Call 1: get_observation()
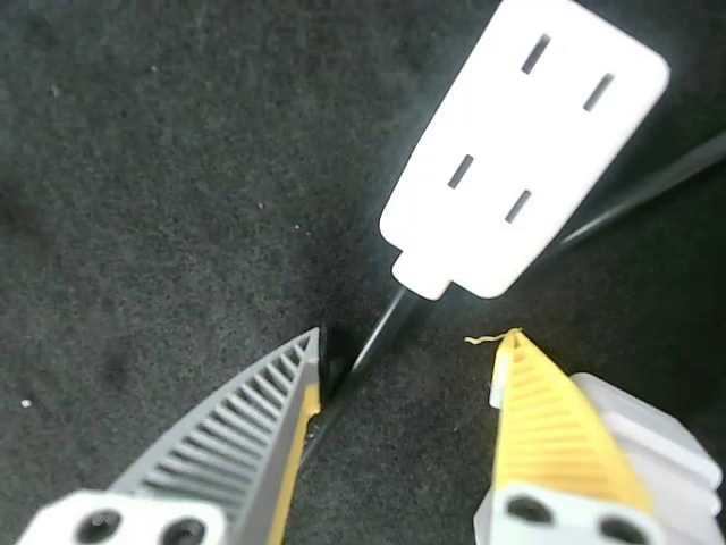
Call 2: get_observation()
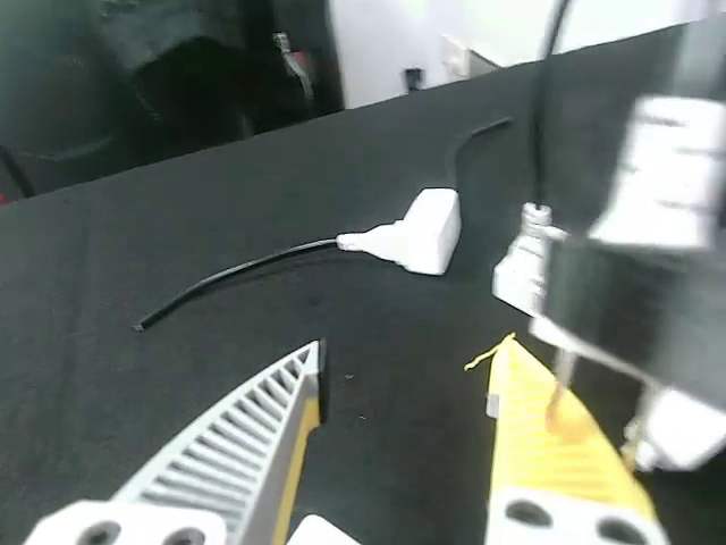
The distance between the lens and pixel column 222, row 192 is 380 mm.
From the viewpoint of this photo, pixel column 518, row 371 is 110 mm away.
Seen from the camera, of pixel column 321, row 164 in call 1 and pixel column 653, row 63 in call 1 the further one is pixel column 321, row 164 in call 1.
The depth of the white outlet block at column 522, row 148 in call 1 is 90 mm.
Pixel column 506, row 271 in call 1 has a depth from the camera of 97 mm.
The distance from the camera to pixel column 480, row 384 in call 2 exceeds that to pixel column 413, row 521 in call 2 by 40 mm.
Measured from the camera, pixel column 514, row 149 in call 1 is 90 mm away.
